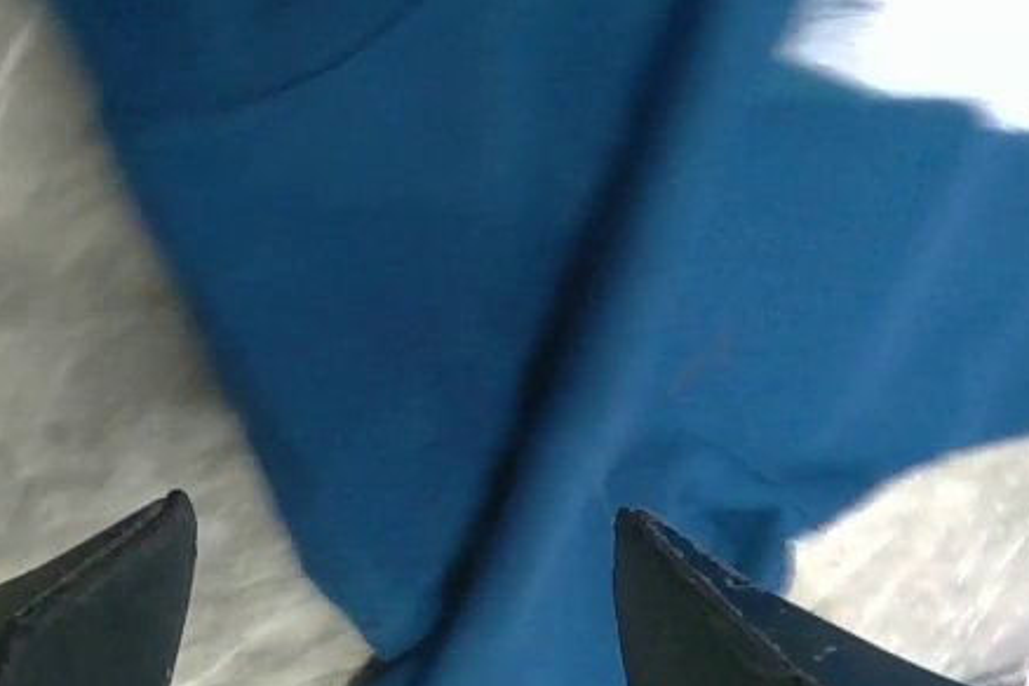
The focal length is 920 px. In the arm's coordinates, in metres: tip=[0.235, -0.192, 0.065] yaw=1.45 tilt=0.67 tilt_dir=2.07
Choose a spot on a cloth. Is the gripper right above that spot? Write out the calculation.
Cloth: at (543, 219)
Going straight down, the gripper lands at: (287, 409)
Error right in the picture ≈ 0.058 m
Error up in the picture ≈ 0.031 m
Picture right, in the arm's axes = (cos(yaw), sin(yaw)) = (cos(1.45), sin(1.45)) = (0.121, 0.993)
Picture up, in the arm's axes = (-sin(yaw), cos(yaw)) = (-0.993, 0.121)
Move = error right * picture right + error up * picture up = 0.058 * (0.121, 0.993) + 0.031 * (-0.993, 0.121) = (-0.024, 0.061) m
Goal = tip + move = (0.235, -0.192) + (-0.024, 0.061) = (0.211, -0.131) m
Length of the move = sqrt((-0.024)^2 + 0.061^2) = 0.066 m
Lined up (within 0.02 m)? 0.066 >= 0.02, so no
